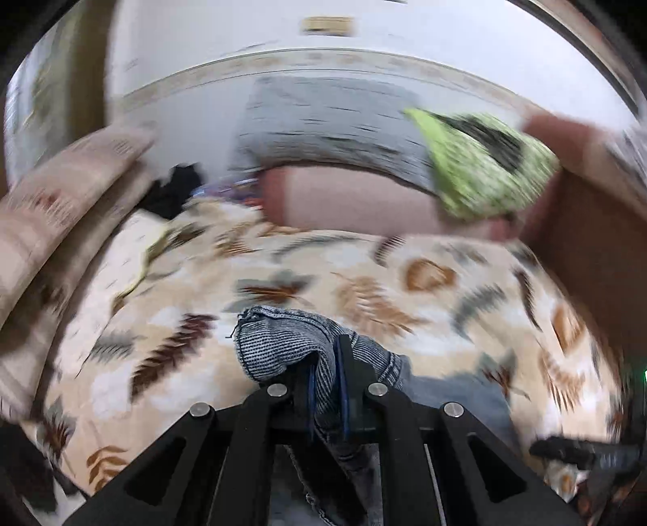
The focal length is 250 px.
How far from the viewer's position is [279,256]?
489 millimetres

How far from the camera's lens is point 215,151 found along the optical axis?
2.358 ft

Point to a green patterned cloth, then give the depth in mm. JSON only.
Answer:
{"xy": [485, 166], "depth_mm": 505}

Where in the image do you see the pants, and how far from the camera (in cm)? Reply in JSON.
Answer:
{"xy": [278, 344], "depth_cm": 9.9}

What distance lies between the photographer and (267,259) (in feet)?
1.55

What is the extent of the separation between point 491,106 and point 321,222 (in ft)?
2.89

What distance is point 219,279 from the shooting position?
40.1 centimetres

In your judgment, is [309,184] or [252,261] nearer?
[252,261]

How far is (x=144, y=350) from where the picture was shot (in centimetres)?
25.4

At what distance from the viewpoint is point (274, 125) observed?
1.732ft

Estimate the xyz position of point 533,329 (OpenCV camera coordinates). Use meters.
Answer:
(0.432, 0.106, 0.370)

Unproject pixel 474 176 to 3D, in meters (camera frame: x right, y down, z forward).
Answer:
(0.383, -0.256, 0.510)

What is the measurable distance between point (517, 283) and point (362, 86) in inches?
26.87

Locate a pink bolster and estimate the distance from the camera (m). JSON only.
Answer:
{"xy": [356, 198], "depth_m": 0.613}

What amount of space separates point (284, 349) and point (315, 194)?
0.57m

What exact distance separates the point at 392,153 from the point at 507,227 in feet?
1.48

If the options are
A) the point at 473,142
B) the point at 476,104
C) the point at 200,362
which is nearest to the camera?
the point at 200,362

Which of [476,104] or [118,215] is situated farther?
[476,104]

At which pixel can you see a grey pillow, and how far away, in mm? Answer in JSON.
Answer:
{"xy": [331, 126], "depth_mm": 532}

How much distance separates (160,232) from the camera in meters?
0.48

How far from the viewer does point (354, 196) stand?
2.006ft
